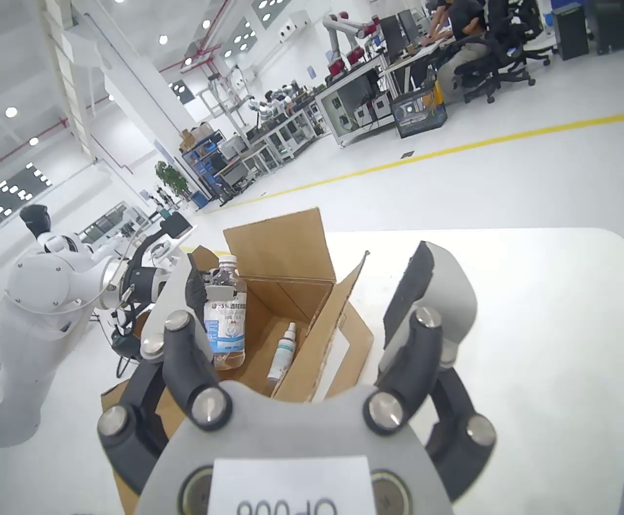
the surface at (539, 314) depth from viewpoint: 0.32 m
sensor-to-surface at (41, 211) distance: 1.64 m
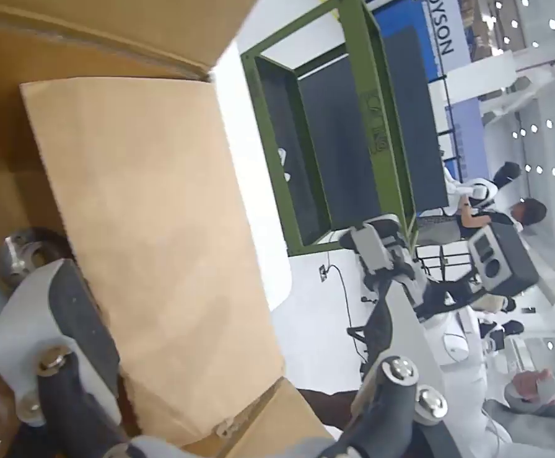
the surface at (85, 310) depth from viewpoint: 0.09 m
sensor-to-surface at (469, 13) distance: 5.46 m
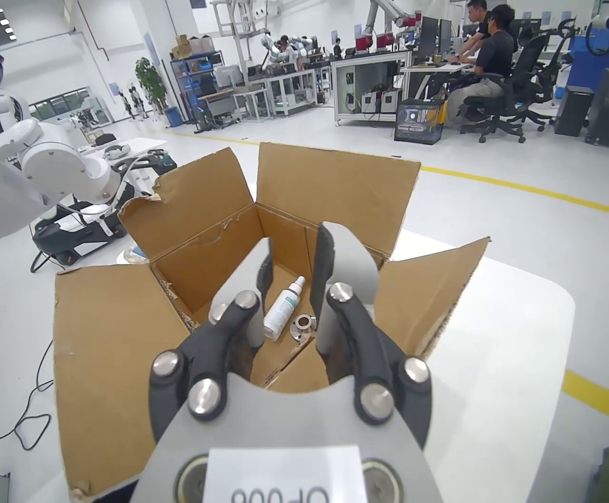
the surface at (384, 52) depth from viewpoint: 2.73 m
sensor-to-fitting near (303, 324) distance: 0.41 m
